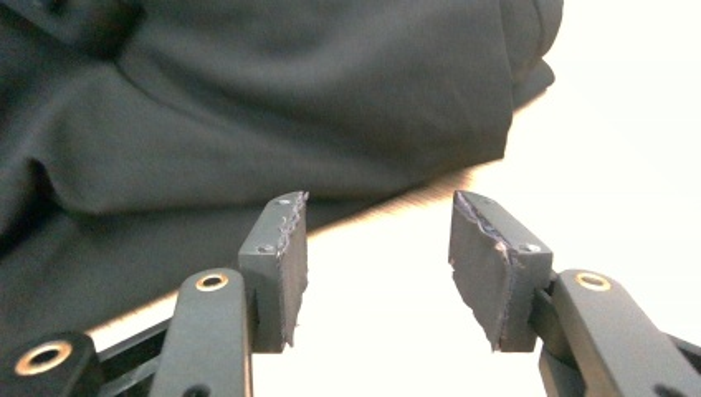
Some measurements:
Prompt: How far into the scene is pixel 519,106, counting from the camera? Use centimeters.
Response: approx. 18.0 centimeters

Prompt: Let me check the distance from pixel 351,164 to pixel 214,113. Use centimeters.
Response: approx. 6.0 centimeters

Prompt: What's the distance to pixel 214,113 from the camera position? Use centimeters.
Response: approx. 14.5 centimeters

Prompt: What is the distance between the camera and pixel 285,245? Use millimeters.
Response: approx. 73 millimeters

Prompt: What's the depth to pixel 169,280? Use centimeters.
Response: approx. 14.6 centimeters

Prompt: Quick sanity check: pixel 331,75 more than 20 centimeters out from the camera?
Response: nope

